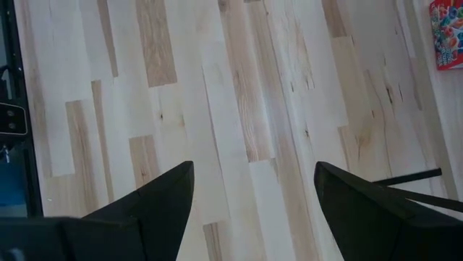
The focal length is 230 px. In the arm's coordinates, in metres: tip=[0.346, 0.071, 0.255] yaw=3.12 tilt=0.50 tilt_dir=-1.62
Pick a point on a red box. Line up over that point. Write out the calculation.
Red box: at (451, 14)
Going straight down, the gripper lands at: (238, 167)
Error right in the picture: about 0.202 m
Error up in the picture: about 0.148 m
Picture right, in the arm's axes = (cos(yaw), sin(yaw)) = (cos(3.12), sin(3.12)) = (-1.000, 0.022)
Picture up, in the arm's axes = (-sin(yaw), cos(yaw)) = (-0.022, -1.000)
Move = error right * picture right + error up * picture up = 0.202 * (-1.000, 0.022) + 0.148 * (-0.022, -1.000) = (-0.205, -0.144) m
Target = tip + move = (0.346, 0.071) + (-0.205, -0.144) = (0.141, -0.073) m
Distance to move = sqrt((-0.205)^2 + (-0.144)^2) = 0.251 m
Lined up before moving (within 0.02 m)? 0.251 >= 0.02, so no
